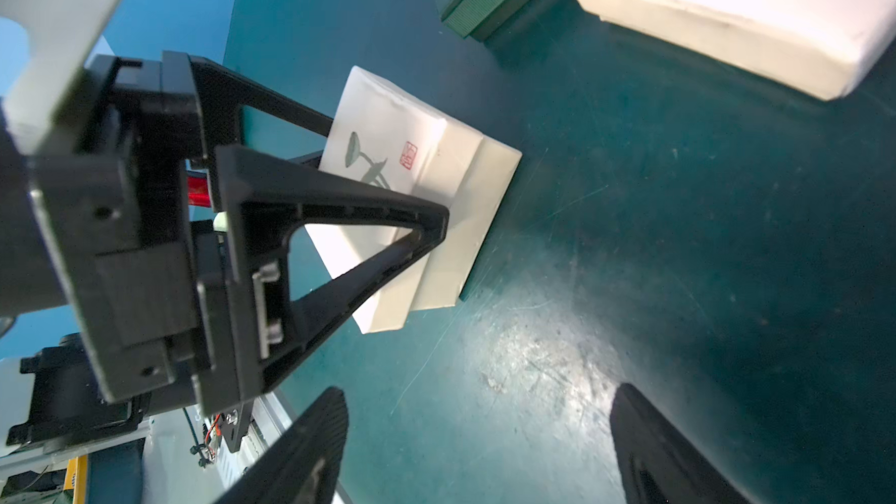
The sideways correction needed to align the end effector with the white box at pixel (795, 4) is 3.1 in to the right.
In the gripper's forward direction, the gap from the tips to the white box at pixel (795, 4) measures 1.3 in.
In the tool frame, the up-or-down offset from the tool line to the white box at pixel (795, 4) is 3.8 in up.
